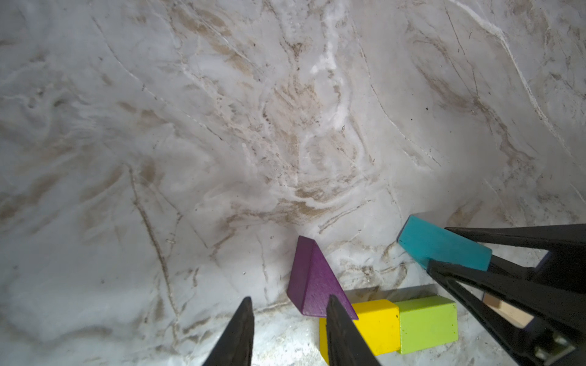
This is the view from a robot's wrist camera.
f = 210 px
From fingertips to the purple wedge at (313, 282), what's the distance?
(a) 0.066 meters
(b) 0.015 meters
(c) 0.031 meters
c
